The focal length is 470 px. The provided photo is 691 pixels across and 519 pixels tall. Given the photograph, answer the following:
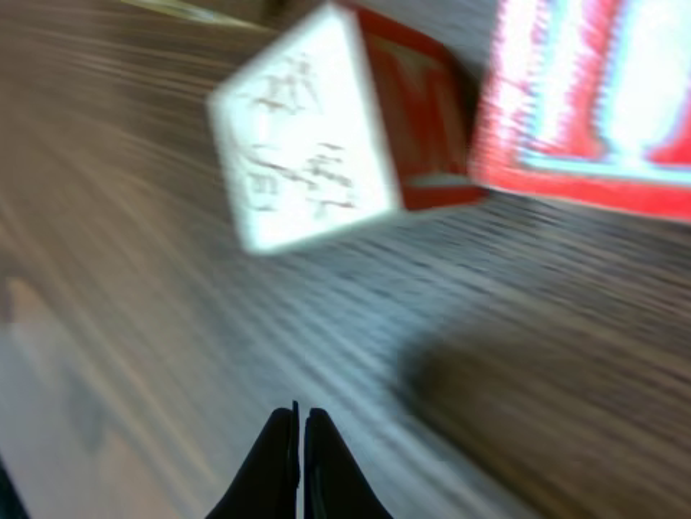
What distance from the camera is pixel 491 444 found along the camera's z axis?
91 millimetres

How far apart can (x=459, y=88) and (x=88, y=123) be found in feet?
0.493

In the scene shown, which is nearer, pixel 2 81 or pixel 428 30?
pixel 428 30

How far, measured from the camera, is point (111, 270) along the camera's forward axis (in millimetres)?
177

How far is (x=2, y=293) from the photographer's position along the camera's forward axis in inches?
10.95

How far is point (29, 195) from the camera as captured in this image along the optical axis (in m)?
0.223

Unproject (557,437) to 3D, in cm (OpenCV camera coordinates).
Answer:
(3.6, 3.0, 8.3)

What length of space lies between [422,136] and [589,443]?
0.188 ft

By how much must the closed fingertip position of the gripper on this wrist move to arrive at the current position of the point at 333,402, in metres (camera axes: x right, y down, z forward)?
(0.006, 0.000, 0.020)

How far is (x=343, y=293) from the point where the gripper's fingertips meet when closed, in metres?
0.031

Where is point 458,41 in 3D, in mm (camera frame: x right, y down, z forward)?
(20, -38, 83)

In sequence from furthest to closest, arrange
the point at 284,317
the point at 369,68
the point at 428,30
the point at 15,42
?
the point at 15,42 > the point at 284,317 > the point at 428,30 > the point at 369,68

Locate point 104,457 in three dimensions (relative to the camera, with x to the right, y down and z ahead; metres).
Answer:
(-0.114, 0.094, 0.209)

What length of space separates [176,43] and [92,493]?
0.724 feet

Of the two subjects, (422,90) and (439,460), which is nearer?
(422,90)

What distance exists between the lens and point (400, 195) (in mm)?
63

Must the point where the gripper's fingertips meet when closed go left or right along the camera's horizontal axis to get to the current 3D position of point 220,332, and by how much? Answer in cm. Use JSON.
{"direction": "left", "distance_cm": 2.8}

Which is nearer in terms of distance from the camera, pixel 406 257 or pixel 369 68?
pixel 369 68

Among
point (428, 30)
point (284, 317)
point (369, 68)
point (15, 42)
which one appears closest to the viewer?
point (369, 68)

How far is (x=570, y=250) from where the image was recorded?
3.07 inches

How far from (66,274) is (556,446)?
0.208 meters

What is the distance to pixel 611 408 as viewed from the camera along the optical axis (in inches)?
3.07

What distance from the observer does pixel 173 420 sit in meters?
0.164

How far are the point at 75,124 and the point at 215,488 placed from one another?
0.150 meters

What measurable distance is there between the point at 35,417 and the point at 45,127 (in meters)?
0.182

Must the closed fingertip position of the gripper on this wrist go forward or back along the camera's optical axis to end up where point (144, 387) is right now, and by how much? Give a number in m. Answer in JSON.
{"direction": "forward", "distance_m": 0.079}

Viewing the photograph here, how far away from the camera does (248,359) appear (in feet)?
0.433
